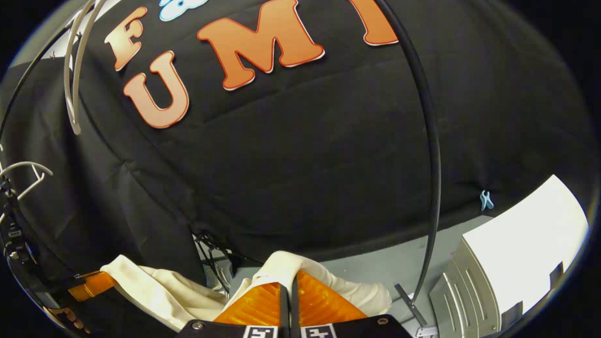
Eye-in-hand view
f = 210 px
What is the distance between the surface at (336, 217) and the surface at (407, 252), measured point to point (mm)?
Around 583 millimeters, point to point.
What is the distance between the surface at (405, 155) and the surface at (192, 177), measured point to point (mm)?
Around 993 millimeters, point to point.
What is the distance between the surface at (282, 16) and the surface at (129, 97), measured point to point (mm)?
Around 763 millimeters, point to point.
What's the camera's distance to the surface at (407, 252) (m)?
The camera is 1.079 meters from the surface at (407, 252).
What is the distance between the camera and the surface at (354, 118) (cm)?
Maybe 74.0 centimeters.
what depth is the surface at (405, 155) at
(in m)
0.823 meters or so.
